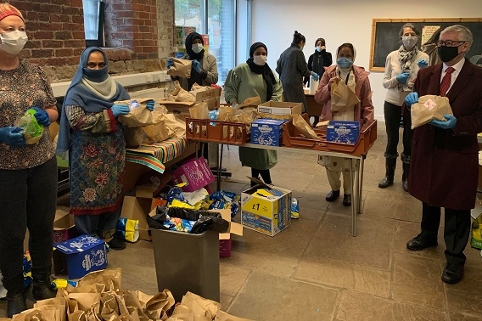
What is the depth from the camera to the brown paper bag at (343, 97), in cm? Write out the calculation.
Edge pixels: (336, 77), (336, 112)
True size across the view ≈ 27.0 cm
Size in the image = 112 - 77 = 35 px
Focal length ≈ 400 px
Distance = focal length · true size / size in the image = 400 · 27.0 / 35 = 308.6 cm
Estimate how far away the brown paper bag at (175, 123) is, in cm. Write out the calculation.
Edge pixels: (166, 113), (184, 137)
True size across the view ≈ 24.9 cm
Size in the image = √((184 - 166)² + (137 - 113)²) = 30 px
Distance = focal length · true size / size in the image = 400 · 24.9 / 30 = 332.0 cm
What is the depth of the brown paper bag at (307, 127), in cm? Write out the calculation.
Edge pixels: (293, 114), (316, 140)
True size across the view ≈ 24.8 cm
Size in the image = √((316 - 293)² + (140 - 114)²) = 35 px
Distance = focal length · true size / size in the image = 400 · 24.8 / 35 = 283.4 cm
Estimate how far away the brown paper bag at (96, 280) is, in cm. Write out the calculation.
Edge pixels: (71, 288), (121, 286)
True size across the view ≈ 24.3 cm
Size in the image = √((121 - 71)² + (288 - 286)²) = 50 px
Distance = focal length · true size / size in the image = 400 · 24.3 / 50 = 194.4 cm
